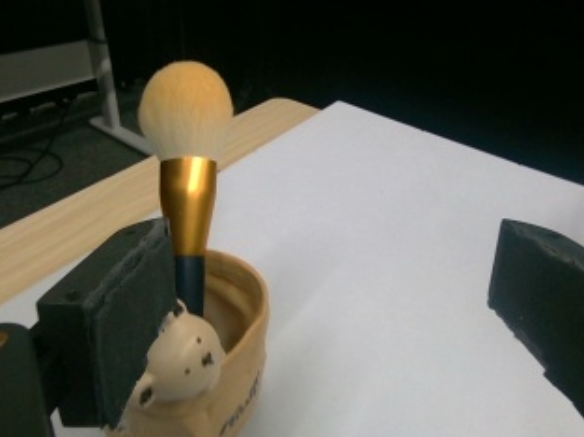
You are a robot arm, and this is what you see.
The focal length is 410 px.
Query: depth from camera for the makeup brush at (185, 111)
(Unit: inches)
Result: 7.3
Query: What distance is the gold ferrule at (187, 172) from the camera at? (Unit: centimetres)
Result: 18.8
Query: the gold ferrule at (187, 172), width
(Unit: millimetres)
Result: 23
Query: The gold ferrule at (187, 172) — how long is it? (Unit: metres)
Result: 0.045
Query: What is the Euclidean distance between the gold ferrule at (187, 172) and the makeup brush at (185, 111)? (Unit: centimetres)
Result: 2.8
